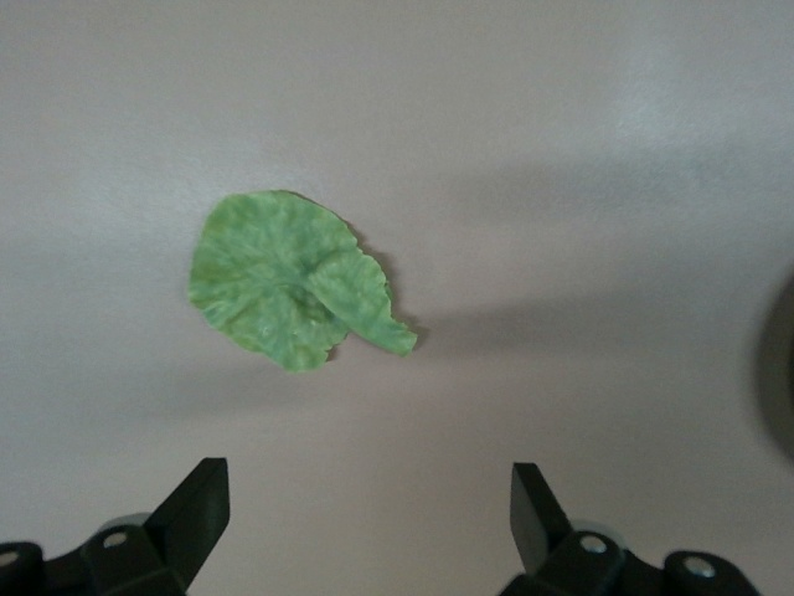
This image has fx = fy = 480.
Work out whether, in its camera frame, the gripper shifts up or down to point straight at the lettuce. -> Up.
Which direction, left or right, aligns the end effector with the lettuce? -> Left.
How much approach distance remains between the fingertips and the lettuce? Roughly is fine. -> About 142 mm.
